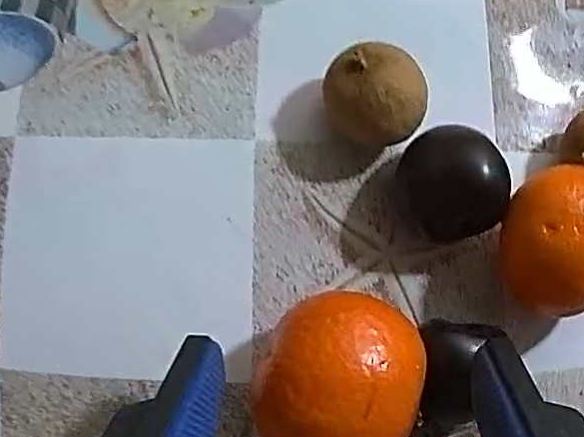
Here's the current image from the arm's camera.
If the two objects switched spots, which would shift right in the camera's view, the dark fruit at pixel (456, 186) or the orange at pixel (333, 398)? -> the orange
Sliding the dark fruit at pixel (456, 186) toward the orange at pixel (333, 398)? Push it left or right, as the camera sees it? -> left
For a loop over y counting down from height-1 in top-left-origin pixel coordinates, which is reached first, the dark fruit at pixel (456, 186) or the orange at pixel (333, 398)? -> the orange
